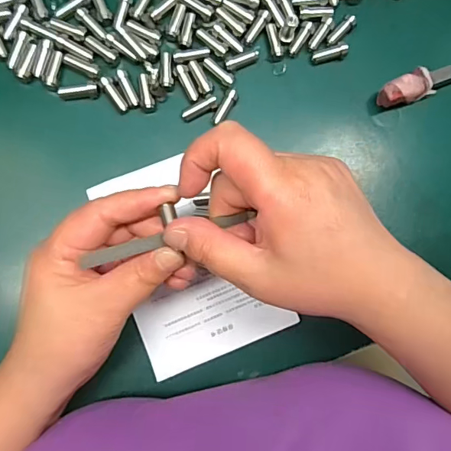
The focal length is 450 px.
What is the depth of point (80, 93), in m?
0.315
